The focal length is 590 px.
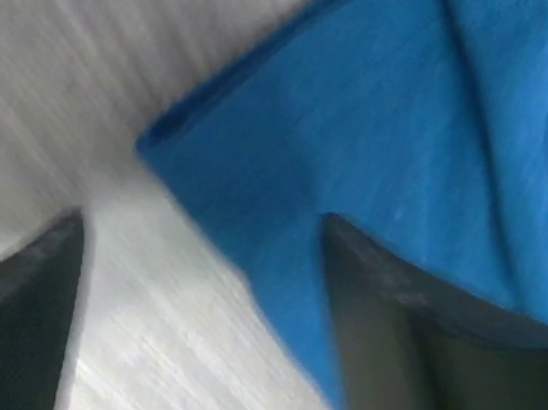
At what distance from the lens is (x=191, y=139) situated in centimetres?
15.1

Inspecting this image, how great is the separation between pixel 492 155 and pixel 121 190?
0.384 ft

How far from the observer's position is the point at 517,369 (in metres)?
0.060

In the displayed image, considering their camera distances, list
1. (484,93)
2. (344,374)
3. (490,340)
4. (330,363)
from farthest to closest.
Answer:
(330,363), (484,93), (344,374), (490,340)

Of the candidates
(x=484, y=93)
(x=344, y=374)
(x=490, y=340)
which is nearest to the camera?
(x=490, y=340)

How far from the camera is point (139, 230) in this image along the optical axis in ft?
0.515

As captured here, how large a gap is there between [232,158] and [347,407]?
0.068 meters

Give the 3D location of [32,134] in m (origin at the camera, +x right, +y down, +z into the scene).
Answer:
(-0.058, -0.017, 0.134)

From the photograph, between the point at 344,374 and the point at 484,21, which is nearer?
the point at 344,374

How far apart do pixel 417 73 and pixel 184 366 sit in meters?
0.112

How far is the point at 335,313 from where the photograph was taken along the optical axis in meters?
0.136

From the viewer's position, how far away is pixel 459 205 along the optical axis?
199mm

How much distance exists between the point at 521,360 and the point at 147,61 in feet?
0.353

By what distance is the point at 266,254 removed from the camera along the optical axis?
0.580 feet

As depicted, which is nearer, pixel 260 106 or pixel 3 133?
pixel 3 133

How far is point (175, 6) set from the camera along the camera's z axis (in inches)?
5.30

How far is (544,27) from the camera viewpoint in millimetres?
177

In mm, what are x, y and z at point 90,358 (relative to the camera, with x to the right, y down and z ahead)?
(-53, 44, 169)

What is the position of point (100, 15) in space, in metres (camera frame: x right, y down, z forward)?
(-0.040, -0.044, 0.129)

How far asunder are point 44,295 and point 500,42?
0.144 metres

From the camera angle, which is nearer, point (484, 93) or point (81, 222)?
point (81, 222)

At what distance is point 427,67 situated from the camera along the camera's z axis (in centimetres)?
17.0

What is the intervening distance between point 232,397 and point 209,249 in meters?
0.058
